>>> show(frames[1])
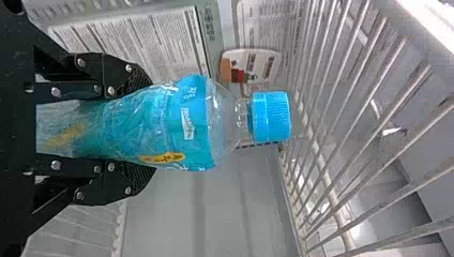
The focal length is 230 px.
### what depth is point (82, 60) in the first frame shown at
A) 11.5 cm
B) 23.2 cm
A) 11.5 cm

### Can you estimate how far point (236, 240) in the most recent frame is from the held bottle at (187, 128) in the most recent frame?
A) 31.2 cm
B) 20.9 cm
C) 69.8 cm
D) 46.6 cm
A) 31.2 cm

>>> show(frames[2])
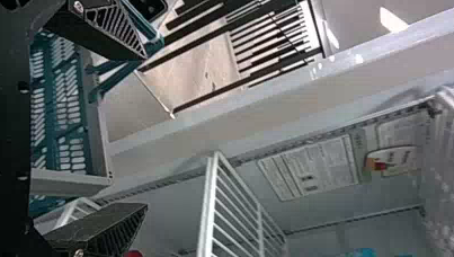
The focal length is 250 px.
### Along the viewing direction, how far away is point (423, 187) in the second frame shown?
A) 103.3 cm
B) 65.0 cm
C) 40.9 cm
C) 40.9 cm

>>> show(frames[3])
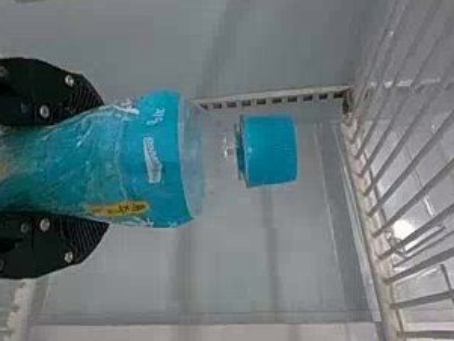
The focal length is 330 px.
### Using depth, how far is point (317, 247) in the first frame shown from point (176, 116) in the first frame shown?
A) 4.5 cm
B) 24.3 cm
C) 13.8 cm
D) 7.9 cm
B) 24.3 cm

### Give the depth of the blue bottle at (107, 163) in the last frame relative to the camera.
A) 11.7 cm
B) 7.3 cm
A) 11.7 cm

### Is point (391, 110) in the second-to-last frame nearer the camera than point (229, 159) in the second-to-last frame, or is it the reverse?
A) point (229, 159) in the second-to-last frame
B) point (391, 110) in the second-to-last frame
B) point (391, 110) in the second-to-last frame

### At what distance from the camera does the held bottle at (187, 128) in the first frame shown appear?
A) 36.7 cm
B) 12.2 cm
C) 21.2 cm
B) 12.2 cm

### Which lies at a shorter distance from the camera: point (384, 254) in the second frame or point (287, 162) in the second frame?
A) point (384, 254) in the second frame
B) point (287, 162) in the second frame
B) point (287, 162) in the second frame

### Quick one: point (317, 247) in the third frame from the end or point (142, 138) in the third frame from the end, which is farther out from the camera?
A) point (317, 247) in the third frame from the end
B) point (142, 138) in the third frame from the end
A) point (317, 247) in the third frame from the end

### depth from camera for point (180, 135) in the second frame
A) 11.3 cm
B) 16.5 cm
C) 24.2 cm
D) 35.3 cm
D) 35.3 cm

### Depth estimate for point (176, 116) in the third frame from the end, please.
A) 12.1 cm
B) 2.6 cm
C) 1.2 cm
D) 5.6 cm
A) 12.1 cm

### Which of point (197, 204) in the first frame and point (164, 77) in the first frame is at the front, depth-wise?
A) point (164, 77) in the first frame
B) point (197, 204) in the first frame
A) point (164, 77) in the first frame

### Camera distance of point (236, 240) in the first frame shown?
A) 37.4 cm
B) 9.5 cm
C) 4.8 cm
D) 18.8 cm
A) 37.4 cm

